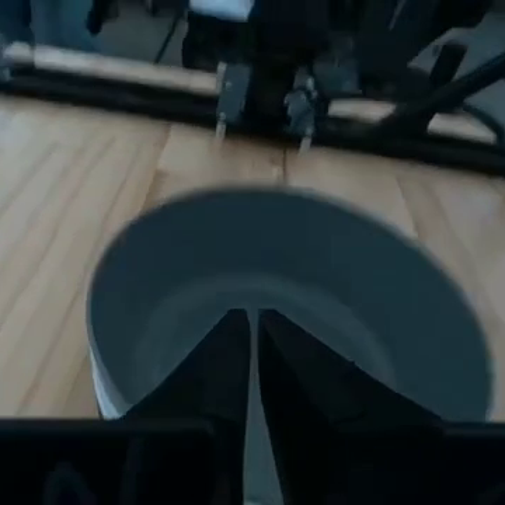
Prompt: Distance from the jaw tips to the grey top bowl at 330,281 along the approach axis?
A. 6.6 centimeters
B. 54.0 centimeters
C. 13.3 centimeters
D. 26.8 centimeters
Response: C. 13.3 centimeters

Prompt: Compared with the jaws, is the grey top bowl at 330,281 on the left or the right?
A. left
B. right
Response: B. right

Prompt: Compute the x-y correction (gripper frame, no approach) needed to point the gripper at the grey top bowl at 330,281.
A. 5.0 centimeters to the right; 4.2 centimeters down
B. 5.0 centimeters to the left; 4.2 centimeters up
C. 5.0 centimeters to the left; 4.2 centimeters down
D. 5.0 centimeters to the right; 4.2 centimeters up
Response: A. 5.0 centimeters to the right; 4.2 centimeters down

